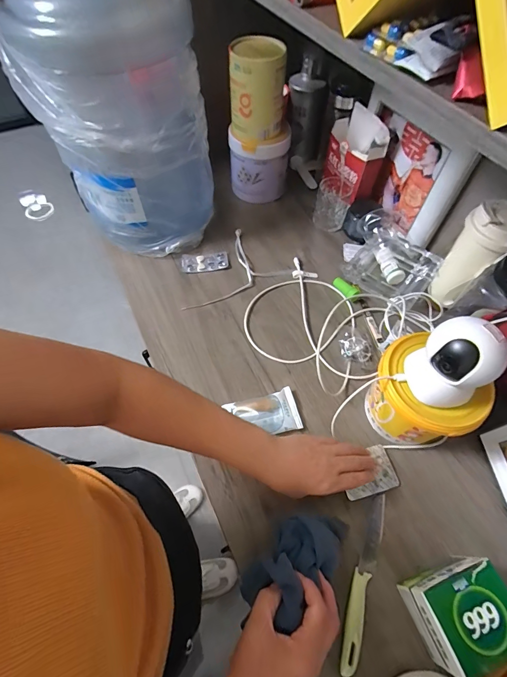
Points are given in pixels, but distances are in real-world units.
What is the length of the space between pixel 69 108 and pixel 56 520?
51.2 centimetres

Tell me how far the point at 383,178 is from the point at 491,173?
19.6 centimetres

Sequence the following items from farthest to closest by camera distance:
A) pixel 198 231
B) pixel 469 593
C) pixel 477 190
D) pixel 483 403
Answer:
pixel 198 231, pixel 477 190, pixel 483 403, pixel 469 593

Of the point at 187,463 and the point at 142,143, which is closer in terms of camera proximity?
the point at 142,143

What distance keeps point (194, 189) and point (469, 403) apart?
21.96 inches

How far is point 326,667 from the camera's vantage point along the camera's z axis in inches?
14.99

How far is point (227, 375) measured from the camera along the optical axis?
1.834ft

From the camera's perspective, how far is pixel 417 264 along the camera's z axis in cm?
67.4

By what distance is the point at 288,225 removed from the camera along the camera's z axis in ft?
2.460

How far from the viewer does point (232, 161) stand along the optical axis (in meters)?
0.739

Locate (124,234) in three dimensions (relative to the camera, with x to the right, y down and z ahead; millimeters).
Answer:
(-249, -202, 657)

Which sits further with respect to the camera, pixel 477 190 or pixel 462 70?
pixel 477 190

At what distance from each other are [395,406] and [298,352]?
19.5 cm

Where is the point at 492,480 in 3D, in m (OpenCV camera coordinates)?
(0.338, 0.201, 0.481)

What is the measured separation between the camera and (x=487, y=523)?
1.482 feet

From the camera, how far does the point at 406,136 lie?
0.615 metres

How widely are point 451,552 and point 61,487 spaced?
1.510ft

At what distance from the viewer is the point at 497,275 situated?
0.491 m

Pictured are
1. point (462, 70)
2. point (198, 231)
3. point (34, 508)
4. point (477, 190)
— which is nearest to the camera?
point (34, 508)

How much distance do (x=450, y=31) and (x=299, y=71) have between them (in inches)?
24.50

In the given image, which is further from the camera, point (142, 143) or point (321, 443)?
point (142, 143)

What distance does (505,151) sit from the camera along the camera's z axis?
243mm

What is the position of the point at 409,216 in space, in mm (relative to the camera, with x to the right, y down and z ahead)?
(311, -244, 678)
